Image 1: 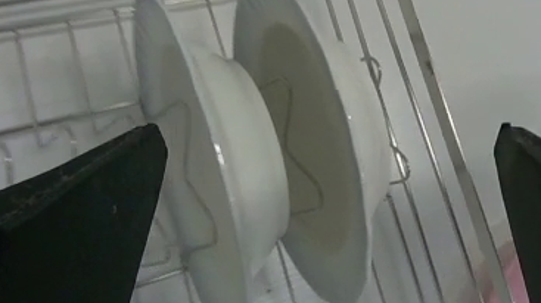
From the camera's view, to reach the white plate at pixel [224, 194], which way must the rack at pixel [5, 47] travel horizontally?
Right.

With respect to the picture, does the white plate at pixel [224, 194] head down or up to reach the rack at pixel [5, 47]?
Up.

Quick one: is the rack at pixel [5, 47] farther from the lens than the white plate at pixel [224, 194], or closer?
Farther.

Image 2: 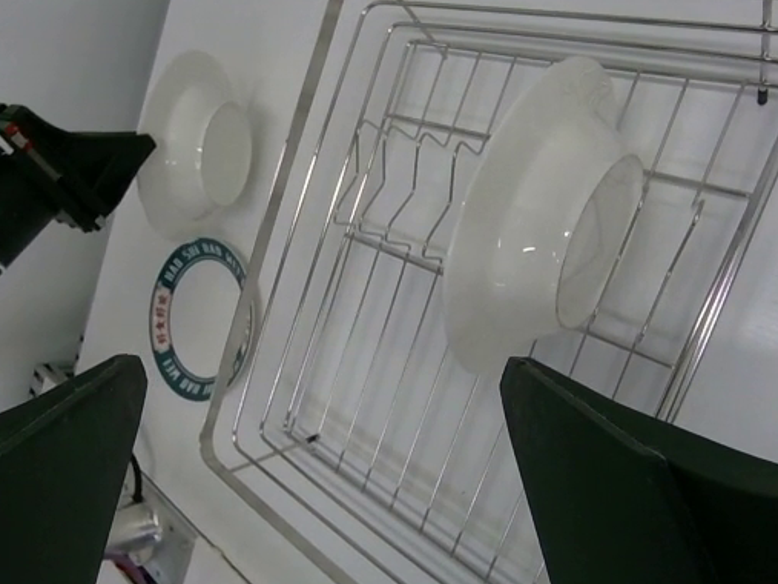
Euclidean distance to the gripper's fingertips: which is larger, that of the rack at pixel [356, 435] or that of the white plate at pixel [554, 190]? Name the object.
The rack.

